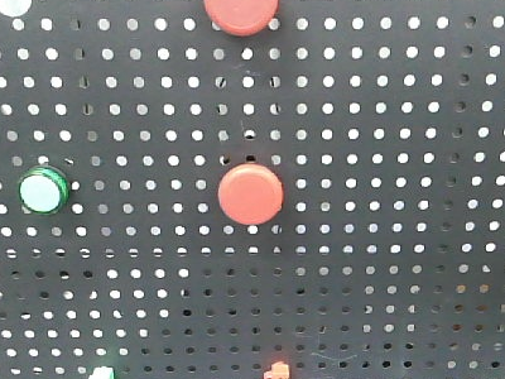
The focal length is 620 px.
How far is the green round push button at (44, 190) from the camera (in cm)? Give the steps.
Edges: (44, 166), (44, 214)
Actual span ≈ 2.9 cm
Apparent span = 214 - 166 = 48 px
Depth = focal length · actual span / apparent span = 620 · 2.9 / 48 = 37.5 cm
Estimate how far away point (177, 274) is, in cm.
41.7
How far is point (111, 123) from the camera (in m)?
0.37
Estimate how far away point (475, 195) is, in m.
0.40
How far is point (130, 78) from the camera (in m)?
0.36
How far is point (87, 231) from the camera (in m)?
0.40
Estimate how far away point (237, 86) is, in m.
0.36
